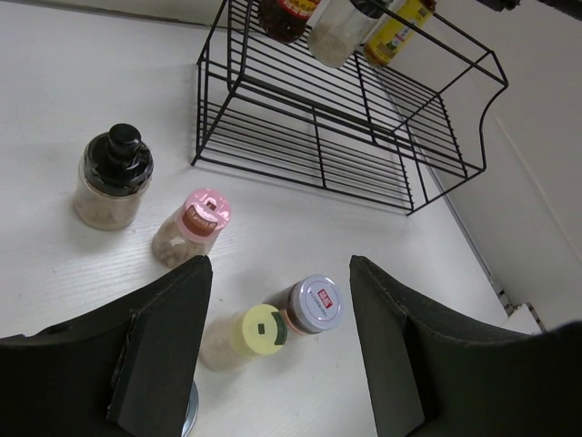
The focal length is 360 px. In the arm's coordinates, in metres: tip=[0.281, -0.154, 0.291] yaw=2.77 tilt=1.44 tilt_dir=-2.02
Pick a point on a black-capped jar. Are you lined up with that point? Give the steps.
Black-capped jar: at (115, 166)
Where the gripper would land, going straight down: (149, 360)
Error right in the image ≈ -0.078 m
Error up in the image ≈ 0.141 m
Image right, in the arm's axes = (cos(yaw), sin(yaw)) = (cos(2.77), sin(2.77)) = (-0.932, 0.363)
Image up, in the arm's axes = (-sin(yaw), cos(yaw)) = (-0.363, -0.932)
Move = error right × image right + error up × image up = -0.078 × (-0.932, 0.363) + 0.141 × (-0.363, -0.932) = (0.022, -0.160) m
New position = tip + move = (0.281, -0.154) + (0.022, -0.160) = (0.303, -0.314) m
Length of the move = √(0.022² + (-0.160)²) = 0.162 m
Lined up (within 0.02 m)? 0.162 ≥ 0.02, so no
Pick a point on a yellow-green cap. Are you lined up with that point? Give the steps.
Yellow-green cap: at (259, 330)
Where the gripper would land, going straight down: (149, 360)
Error right in the image ≈ 0.075 m
Error up in the image ≈ 0.020 m
Image right, in the arm's axes = (cos(yaw), sin(yaw)) = (cos(2.77), sin(2.77)) = (-0.932, 0.363)
Image up, in the arm's axes = (-sin(yaw), cos(yaw)) = (-0.363, -0.932)
Move = error right × image right + error up × image up = 0.075 × (-0.932, 0.363) + 0.020 × (-0.363, -0.932) = (-0.077, 0.009) m
New position = tip + move = (0.281, -0.154) + (-0.077, 0.009) = (0.204, -0.145) m
Length of the move = √((-0.077)² + 0.009²) = 0.078 m
Lined up (within 0.02 m)? 0.078 ≥ 0.02, so no
